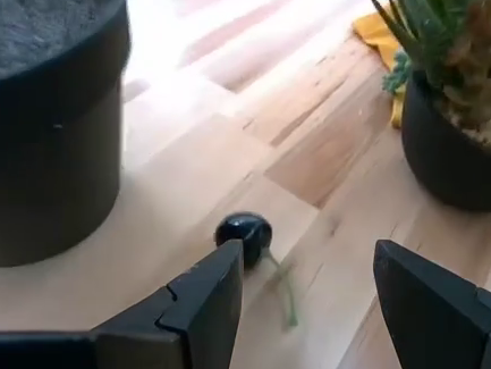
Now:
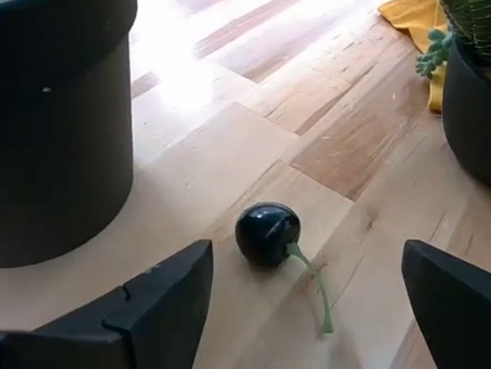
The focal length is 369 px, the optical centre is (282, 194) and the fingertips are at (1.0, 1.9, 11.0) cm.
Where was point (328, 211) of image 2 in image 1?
[297, 218]
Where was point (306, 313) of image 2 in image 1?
[275, 309]
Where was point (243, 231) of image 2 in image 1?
[222, 237]
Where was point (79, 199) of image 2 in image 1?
[75, 208]
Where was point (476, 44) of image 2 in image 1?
[428, 79]
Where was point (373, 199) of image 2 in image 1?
[337, 208]
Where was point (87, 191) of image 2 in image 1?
[82, 200]
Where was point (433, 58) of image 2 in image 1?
[397, 78]
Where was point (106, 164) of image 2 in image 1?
[99, 176]
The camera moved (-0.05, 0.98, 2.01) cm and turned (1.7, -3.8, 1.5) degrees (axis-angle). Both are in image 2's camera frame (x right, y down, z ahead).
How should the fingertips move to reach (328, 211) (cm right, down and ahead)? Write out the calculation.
In image 1: (297, 218)
Lens distortion: small
Corrected for the turn = (297, 218) rotated by (-1.7, 3.8, -1.5) degrees = (322, 228)
Disparity in y = 228 - 211 = 17 px
Pixels from centre = 228 - 194 = 34 px
Depth = (focal length * move down - pixels from centre * move ahead) / disparity = (369 * 0.98 - 34 * 2.01) / 17 = (361.62 - 68.34) / 17 = 293.28 / 17 = 17.3 cm
Right of the camera = (x - centre x) * depth / focal length = (328 - 282) * 17.3 / 369 = 2.2 cm
Down from the camera = (y - centre y) * depth / focal length = (211 - 194) * 17.3 / 369 = 0.8 cm
Offset = (right, down, depth) - fingertips = (2.2, 0.8, 17.3) - (1.0, 1.9, 11.0) = (1.2, -1.1, 6.3) cm
If I closed now, would that point be between the fingertips? no
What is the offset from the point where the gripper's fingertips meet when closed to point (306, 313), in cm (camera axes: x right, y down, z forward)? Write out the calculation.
In image 1: (275, 309)
Lens distortion: small
Corrected for the turn = (275, 309) rotated by (-1.7, 3.8, -1.5) degrees = (303, 321)
Disparity in y = 321 - 313 = 8 px, too small to triangulate
Depth by eye ~ 13.6 cm
Right of the camera = (x - centre x) * depth / focal length = (306 - 282) * 13.6 / 369 = 0.9 cm
Down from the camera = (y - centre y) * depth / focal length = (313 - 194) * 13.6 / 369 = 4.4 cm
Offset = (right, down, depth) - fingertips = (0.9, 4.4, 13.6) - (1.0, 1.9, 11.0) = (-0.1, 2.5, 2.6) cm
If I closed now, would that point be between the fingertips? no
